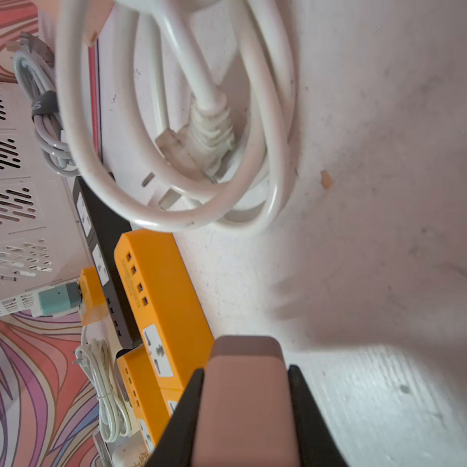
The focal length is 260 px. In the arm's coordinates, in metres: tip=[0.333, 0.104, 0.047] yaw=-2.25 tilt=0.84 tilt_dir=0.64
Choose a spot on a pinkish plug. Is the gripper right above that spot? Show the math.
Pinkish plug: at (245, 397)
Spot straight below the gripper: (306, 337)
Error right in the picture ≈ 0.014 m (measured parallel to the ground, though from here the point appears left of the landing spot)
Error up in the picture ≈ 0.014 m (measured parallel to the ground, though from here the point appears below the landing spot)
Picture right, in the arm's axes = (cos(yaw), sin(yaw)) = (cos(-2.25), sin(-2.25)) = (-0.628, -0.778)
Picture up, in the arm's axes = (-sin(yaw), cos(yaw)) = (0.778, -0.628)
Move = error right × picture right + error up × picture up = 0.014 × (-0.628, -0.778) + 0.014 × (0.778, -0.628) = (0.002, -0.020) m
Target = tip + move = (0.333, 0.104) + (0.002, -0.020) = (0.335, 0.084) m
Length of the move = √(0.002² + (-0.020)²) = 0.02010 m
Lined up (within 0.02 m)? 0.02010 ≥ 0.02, so no
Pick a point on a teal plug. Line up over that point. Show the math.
Teal plug: at (59, 302)
Spot straight below the gripper: (306, 337)
Error right in the picture ≈ -0.347 m
Error up in the picture ≈ -0.108 m (measured parallel to the ground, though from here the point appears above the landing spot)
Picture right, in the arm's axes = (cos(yaw), sin(yaw)) = (cos(-2.25), sin(-2.25)) = (-0.628, -0.778)
Picture up, in the arm's axes = (-sin(yaw), cos(yaw)) = (0.778, -0.628)
Move = error right × picture right + error up × picture up = -0.347 × (-0.628, -0.778) + (-0.108) × (0.778, -0.628) = (0.134, 0.338) m
Target = tip + move = (0.333, 0.104) + (0.134, 0.338) = (0.467, 0.442) m
Length of the move = √(0.134² + 0.338²) = 0.364 m
Already lined up (within 0.02 m)? 0.364 ≥ 0.02, so no
